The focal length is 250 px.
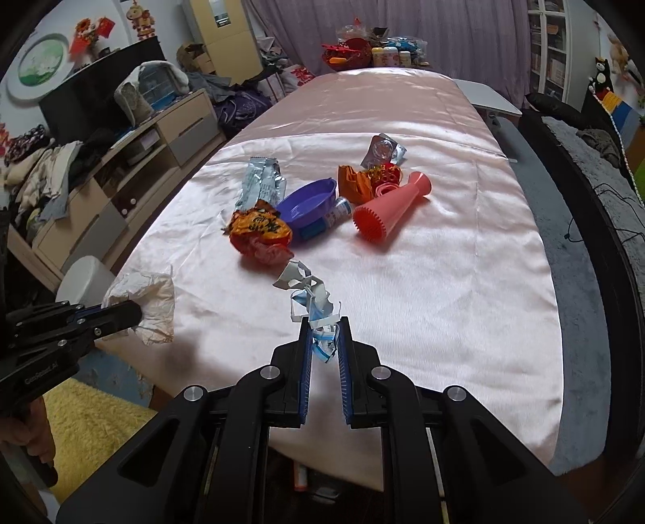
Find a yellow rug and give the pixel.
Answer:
(92,427)

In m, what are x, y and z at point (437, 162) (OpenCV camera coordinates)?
(0.151, -0.134, 0.279)

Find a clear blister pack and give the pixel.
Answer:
(383,149)

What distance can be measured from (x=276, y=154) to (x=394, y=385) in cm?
38.2

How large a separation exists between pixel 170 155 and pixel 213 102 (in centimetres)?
56.8

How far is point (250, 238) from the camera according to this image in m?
0.204

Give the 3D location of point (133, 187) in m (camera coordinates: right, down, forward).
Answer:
(-1.193, -0.493, 1.185)

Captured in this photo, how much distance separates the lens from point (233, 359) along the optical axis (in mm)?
177

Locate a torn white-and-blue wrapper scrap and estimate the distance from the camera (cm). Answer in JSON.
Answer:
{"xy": [313, 300], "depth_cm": 12.7}

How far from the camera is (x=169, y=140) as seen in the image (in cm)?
118.8

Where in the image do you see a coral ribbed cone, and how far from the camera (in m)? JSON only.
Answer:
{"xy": [389, 208], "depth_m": 0.205}

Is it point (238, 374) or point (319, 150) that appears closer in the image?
point (238, 374)

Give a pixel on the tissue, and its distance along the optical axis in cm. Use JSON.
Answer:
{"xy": [147, 300], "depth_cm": 14.4}

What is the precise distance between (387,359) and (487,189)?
0.746ft

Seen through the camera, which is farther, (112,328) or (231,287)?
(231,287)

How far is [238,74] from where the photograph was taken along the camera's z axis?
157.3 centimetres

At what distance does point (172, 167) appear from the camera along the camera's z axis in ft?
4.386

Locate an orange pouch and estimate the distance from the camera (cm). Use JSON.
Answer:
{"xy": [355, 184], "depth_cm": 22.5}

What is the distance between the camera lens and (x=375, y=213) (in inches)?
7.66

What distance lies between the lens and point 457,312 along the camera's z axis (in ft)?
0.541

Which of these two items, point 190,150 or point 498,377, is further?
point 190,150

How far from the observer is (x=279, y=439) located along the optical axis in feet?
0.463

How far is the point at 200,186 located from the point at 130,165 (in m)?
1.325
